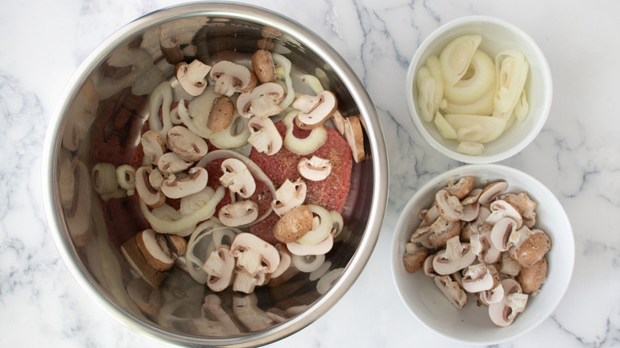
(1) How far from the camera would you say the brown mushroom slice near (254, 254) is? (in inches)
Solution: The camera is 18.4 in from the brown mushroom slice near (254, 254).
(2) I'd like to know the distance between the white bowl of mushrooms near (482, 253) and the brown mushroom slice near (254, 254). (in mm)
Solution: That's roughly 172 mm.
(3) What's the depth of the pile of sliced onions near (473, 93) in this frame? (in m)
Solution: Close to 0.452 m.
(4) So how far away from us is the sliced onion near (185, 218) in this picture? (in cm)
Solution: Maybe 47.7 cm.
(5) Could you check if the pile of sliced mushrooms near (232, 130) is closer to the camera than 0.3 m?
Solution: no
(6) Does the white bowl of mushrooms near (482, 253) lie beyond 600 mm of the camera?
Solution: no
